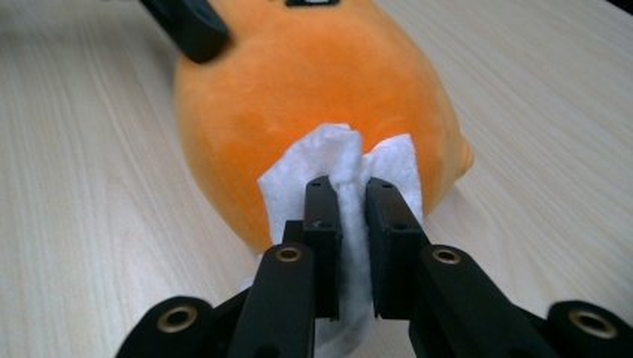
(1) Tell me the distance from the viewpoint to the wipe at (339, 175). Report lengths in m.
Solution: Approx. 0.097 metres
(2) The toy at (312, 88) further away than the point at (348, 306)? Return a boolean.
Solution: True
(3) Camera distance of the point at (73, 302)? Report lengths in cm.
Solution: Approx. 14.9 centimetres
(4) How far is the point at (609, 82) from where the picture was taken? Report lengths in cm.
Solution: Approx. 28.8 centimetres
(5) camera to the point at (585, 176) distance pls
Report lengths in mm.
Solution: Approx. 223 millimetres
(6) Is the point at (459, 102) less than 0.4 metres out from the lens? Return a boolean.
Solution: True
